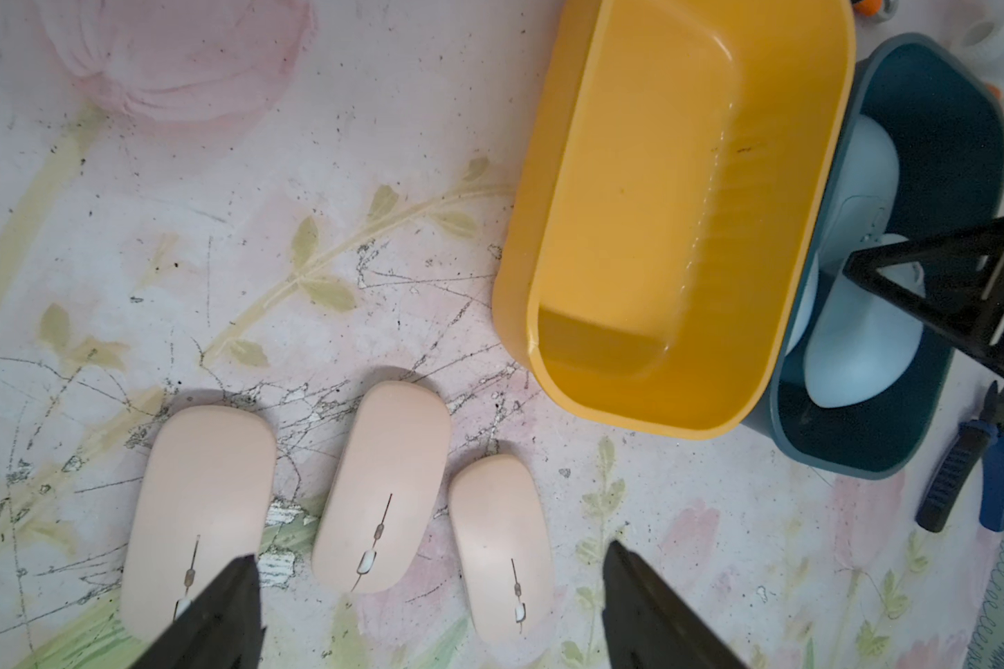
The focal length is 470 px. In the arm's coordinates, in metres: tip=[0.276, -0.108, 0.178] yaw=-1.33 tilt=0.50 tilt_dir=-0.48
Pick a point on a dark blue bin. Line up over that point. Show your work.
Dark blue bin: pixel (939, 115)
Going straight down, the gripper lands at: (332, 391)
Error right in the picture ≈ 0.399 m
Error up in the picture ≈ 0.155 m
Picture right, in the arm's axes = (cos(yaw), sin(yaw)) = (cos(-1.33), sin(-1.33)) = (0.238, -0.971)
Picture up, in the arm's axes = (-sin(yaw), cos(yaw)) = (0.971, 0.238)
Move = error right * picture right + error up * picture up = 0.399 * (0.238, -0.971) + 0.155 * (0.971, 0.238) = (0.245, -0.351) m
Target = tip + move = (0.276, -0.108) + (0.245, -0.351) = (0.521, -0.459) m
Distance to move = sqrt(0.245^2 + (-0.351)^2) = 0.428 m
Lined up already (within 0.02 m)? 0.428 >= 0.02, so no
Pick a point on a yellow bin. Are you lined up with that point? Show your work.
Yellow bin: pixel (690, 109)
Going straight down, the gripper lands at: (332, 391)
Error right in the picture ≈ 0.228 m
Error up in the picture ≈ 0.155 m
Picture right, in the arm's axes = (cos(yaw), sin(yaw)) = (cos(-1.33), sin(-1.33)) = (0.238, -0.971)
Picture up, in the arm's axes = (-sin(yaw), cos(yaw)) = (0.971, 0.238)
Move = error right * picture right + error up * picture up = 0.228 * (0.238, -0.971) + 0.155 * (0.971, 0.238) = (0.205, -0.184) m
Target = tip + move = (0.276, -0.108) + (0.205, -0.184) = (0.481, -0.292) m
Distance to move = sqrt(0.205^2 + (-0.184)^2) = 0.275 m
Lined up (within 0.02 m)? 0.275 >= 0.02, so no
